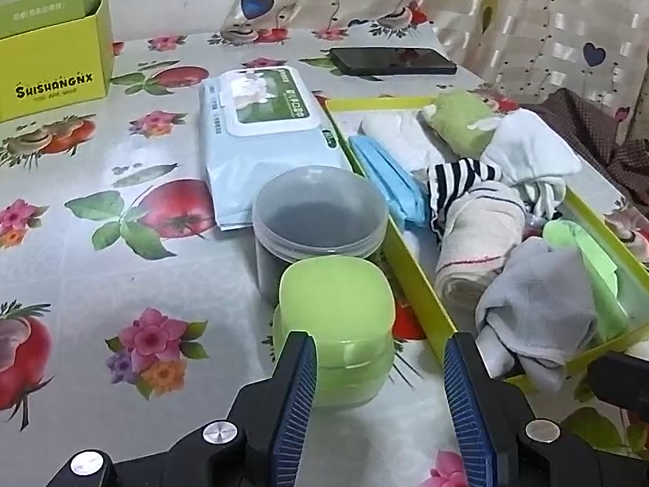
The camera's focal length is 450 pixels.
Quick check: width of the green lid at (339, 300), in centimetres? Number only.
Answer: 4.7
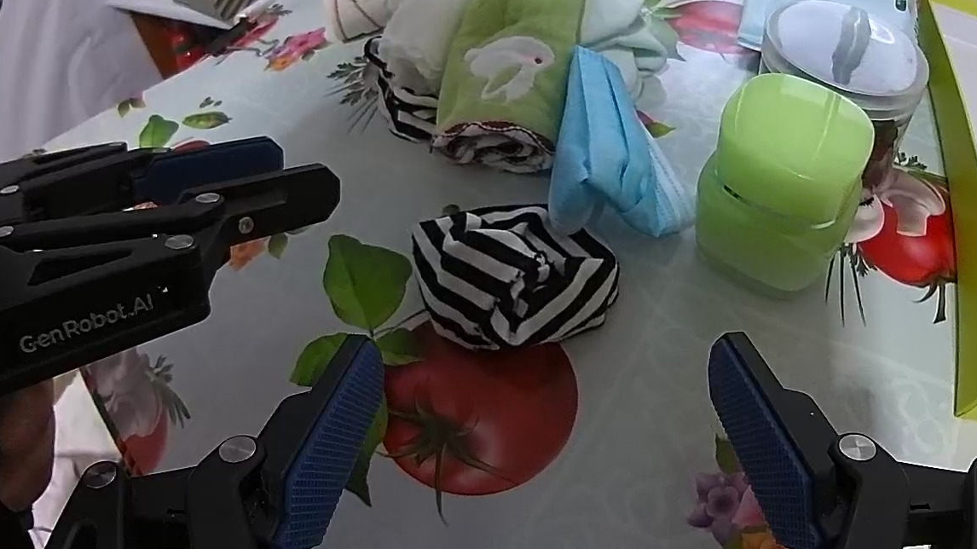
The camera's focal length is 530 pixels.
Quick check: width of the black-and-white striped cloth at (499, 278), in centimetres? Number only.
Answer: 6.6
